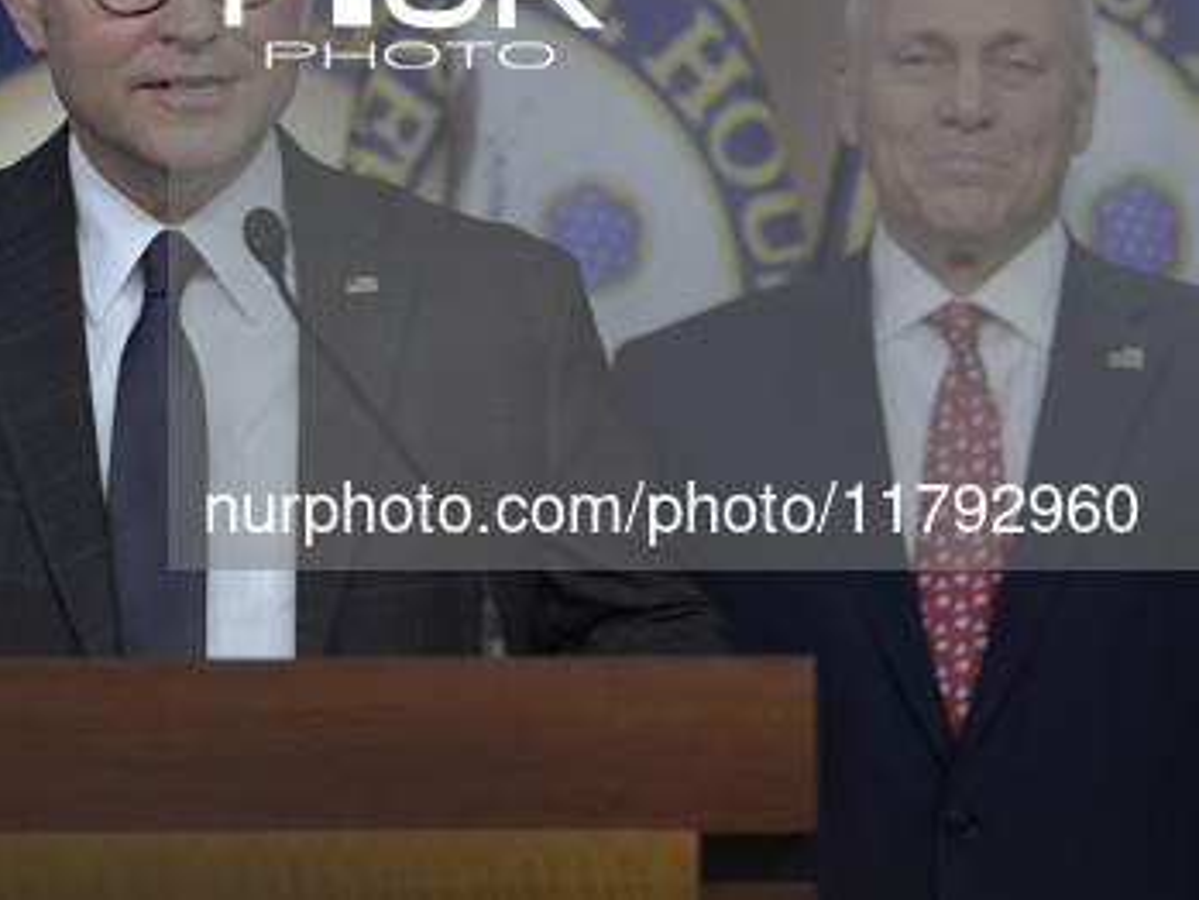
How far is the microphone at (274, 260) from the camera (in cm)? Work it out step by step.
Edges: (251, 209), (507, 651)
Real size parallel to the image plane ≈ 40.0 cm
Apparent size = √((507 - 251)² + (651 - 209)²) = 511 px
Focal length ≈ 5210 px
Depth = focal length × real size / apparent size = 5210 × 40.0 / 511 = 407.8 cm
